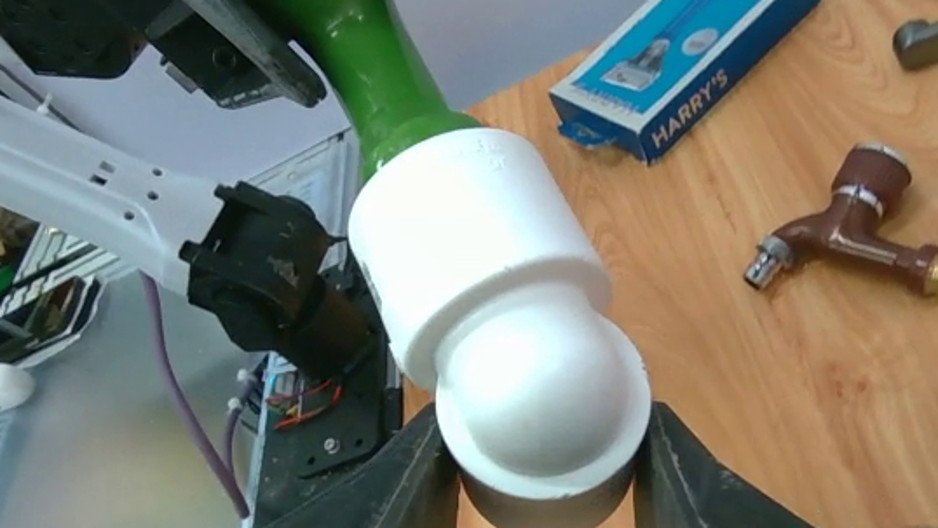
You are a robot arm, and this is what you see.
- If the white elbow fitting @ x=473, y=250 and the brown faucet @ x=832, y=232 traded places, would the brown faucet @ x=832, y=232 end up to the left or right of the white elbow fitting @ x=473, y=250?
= left
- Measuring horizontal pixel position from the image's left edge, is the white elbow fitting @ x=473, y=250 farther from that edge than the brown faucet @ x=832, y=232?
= no
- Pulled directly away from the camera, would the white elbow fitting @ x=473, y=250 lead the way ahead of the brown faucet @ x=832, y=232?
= no
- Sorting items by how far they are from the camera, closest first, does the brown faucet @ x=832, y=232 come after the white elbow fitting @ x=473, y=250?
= yes
